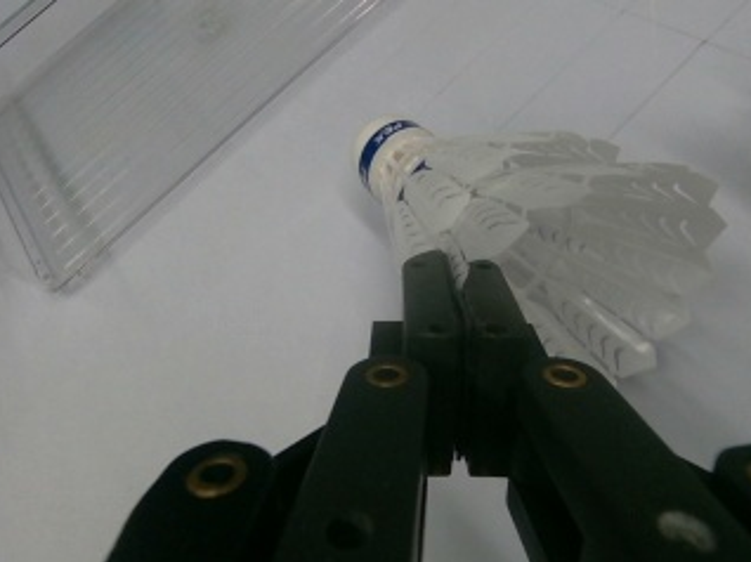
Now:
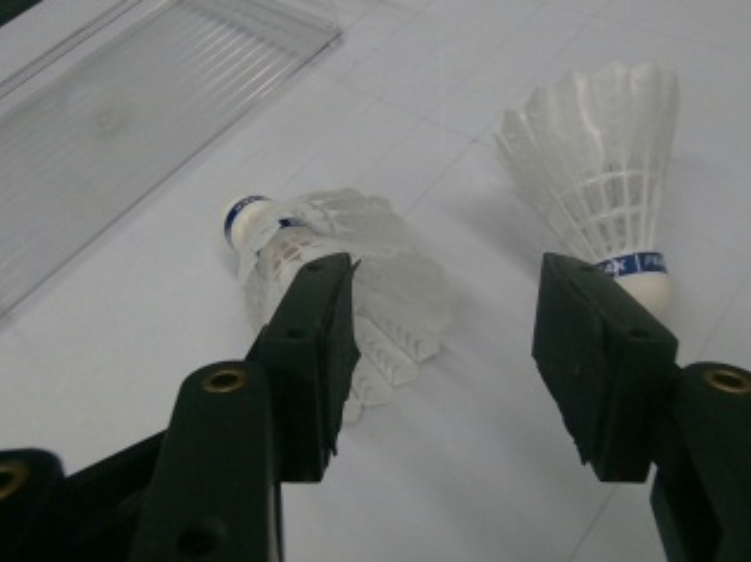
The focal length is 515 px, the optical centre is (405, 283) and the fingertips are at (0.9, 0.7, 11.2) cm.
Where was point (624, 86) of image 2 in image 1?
out of view
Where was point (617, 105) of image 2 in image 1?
out of view
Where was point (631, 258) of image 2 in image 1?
out of view
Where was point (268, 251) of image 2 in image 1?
[433, 198]
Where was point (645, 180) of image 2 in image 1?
out of view
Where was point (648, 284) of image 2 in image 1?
out of view
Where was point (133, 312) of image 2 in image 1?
[245, 256]
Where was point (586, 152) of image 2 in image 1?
out of view
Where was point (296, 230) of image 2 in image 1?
[464, 176]
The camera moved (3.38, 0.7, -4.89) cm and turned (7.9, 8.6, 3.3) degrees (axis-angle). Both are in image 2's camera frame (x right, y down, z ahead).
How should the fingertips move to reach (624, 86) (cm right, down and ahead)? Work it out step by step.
In image 1: out of view, so can't triangulate
Depth by eye ≈ 15.8 cm
Right of the camera = (x − centre x) × depth ÷ focal length = (624 − 405) × 15.8 ÷ 515 = 6.7 cm
Down from the camera = (y − centre y) × depth ÷ focal length = (86 − 283) × 15.8 ÷ 515 = -6.0 cm
From the fingertips = (right, down, depth) − fingertips = (6.7, -6.0, 15.8) − (0.9, 0.7, 11.2) = (5.8, -6.7, 4.6) cm
Between the fingers? no
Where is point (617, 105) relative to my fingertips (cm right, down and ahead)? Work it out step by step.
In image 1: out of view, so can't triangulate
Depth by eye ≈ 15.6 cm
Right of the camera = (x − centre x) × depth ÷ focal length = (617 − 405) × 15.6 ÷ 515 = 6.4 cm
Down from the camera = (y − centre y) × depth ÷ focal length = (105 − 283) × 15.6 ÷ 515 = -5.4 cm
From the fingertips = (right, down, depth) − fingertips = (6.4, -5.4, 15.6) − (0.9, 0.7, 11.2) = (5.5, -6.1, 4.4) cm
Between the fingers? no
